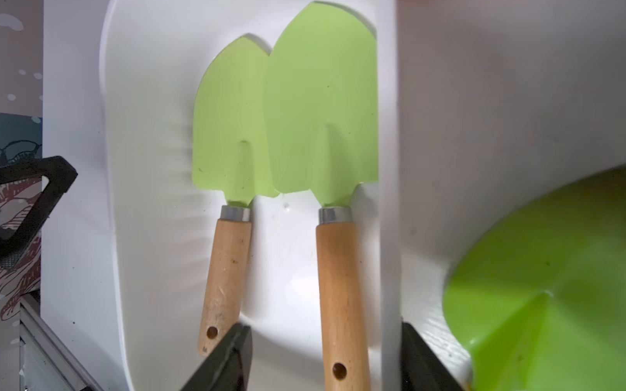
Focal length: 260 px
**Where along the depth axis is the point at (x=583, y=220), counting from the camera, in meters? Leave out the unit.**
0.103

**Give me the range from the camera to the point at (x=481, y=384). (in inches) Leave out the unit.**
4.8

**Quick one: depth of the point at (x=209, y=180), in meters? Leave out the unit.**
0.173

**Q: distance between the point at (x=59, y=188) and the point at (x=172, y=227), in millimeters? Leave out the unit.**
78

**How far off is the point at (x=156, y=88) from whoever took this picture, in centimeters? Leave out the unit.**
15.4

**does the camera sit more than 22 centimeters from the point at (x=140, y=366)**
no

